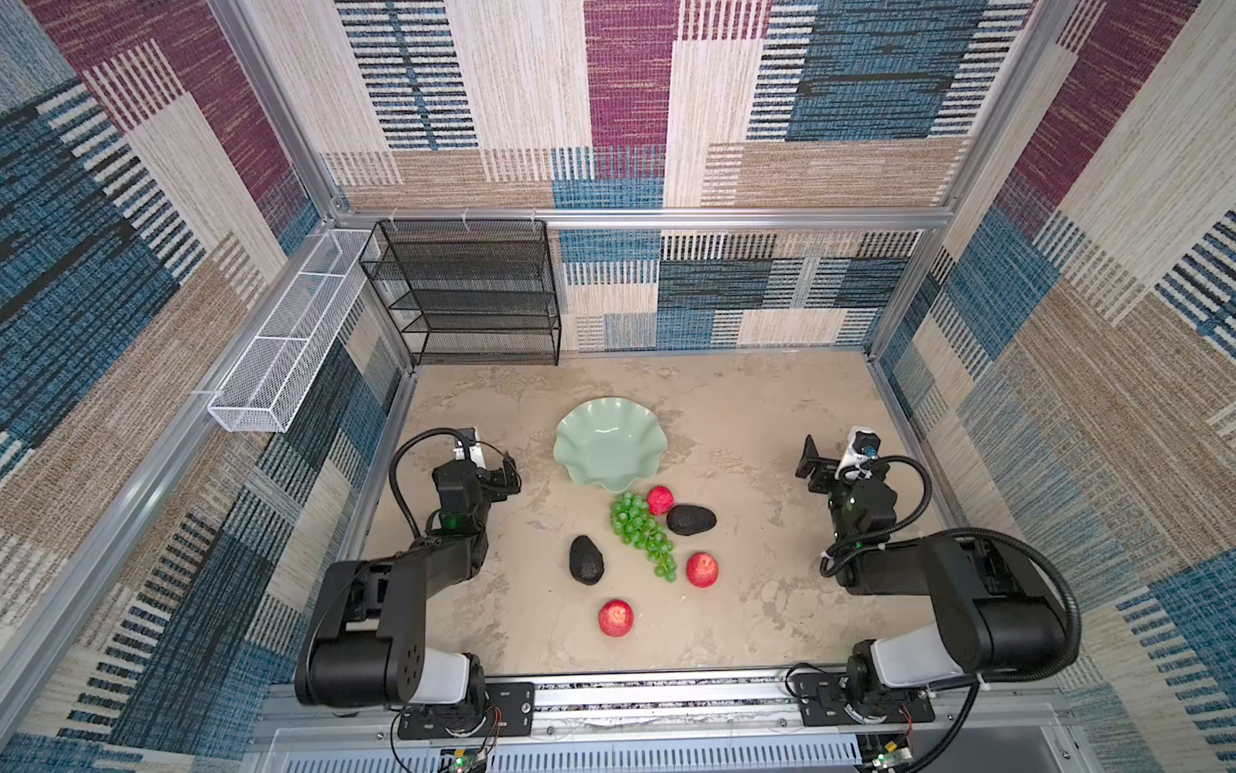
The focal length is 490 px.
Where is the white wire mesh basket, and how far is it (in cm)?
(262, 393), 71.2 cm
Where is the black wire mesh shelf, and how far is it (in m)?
(458, 291), 1.126 m
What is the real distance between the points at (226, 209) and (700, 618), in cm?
97.2
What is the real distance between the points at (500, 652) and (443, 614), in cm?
12.6
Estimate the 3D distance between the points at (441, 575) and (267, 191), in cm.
69.3
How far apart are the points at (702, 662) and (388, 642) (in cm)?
53.1
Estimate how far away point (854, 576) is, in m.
0.70
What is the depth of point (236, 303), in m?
0.73
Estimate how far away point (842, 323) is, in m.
1.22
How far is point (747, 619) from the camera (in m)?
0.84
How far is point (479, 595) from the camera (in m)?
0.86
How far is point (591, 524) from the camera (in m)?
0.94
